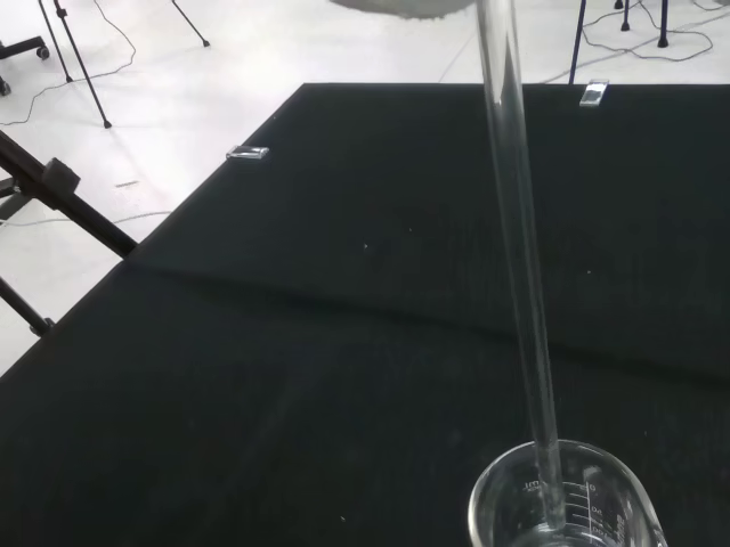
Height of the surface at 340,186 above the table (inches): 0.0
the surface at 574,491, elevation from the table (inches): 2.7
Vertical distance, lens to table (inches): 13.7
